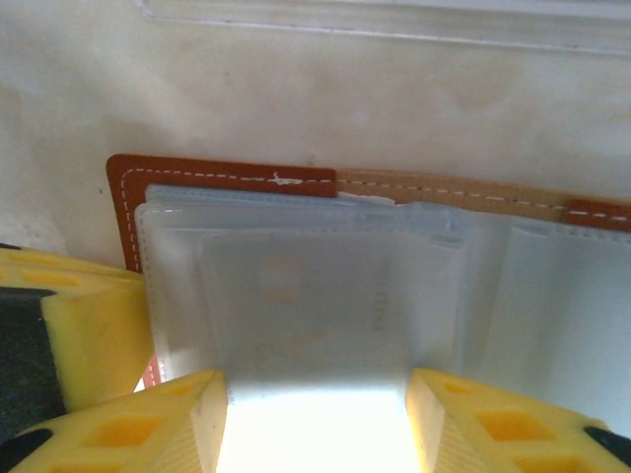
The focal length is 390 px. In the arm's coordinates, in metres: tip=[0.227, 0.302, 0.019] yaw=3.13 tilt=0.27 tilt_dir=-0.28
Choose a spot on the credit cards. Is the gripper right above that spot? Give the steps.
Credit cards: pixel (296, 296)
Where the gripper would land: (320, 382)
Error right in the picture ≈ -0.006 m
Error up in the picture ≈ 0.023 m
Picture right, in the arm's axes = (cos(yaw), sin(yaw)) = (cos(3.13), sin(3.13)) = (-1.000, 0.012)
Picture up, in the arm's axes = (-sin(yaw), cos(yaw)) = (-0.012, -1.000)
Move = error right × picture right + error up × picture up = -0.006 × (-1.000, 0.012) + 0.023 × (-0.012, -1.000) = (0.006, -0.023) m
New position = tip + move = (0.227, 0.302) + (0.006, -0.023) = (0.233, 0.279) m
Length of the move = √(0.006² + (-0.023)²) = 0.024 m
Lined up (within 0.02 m)? 0.024 ≥ 0.02, so no
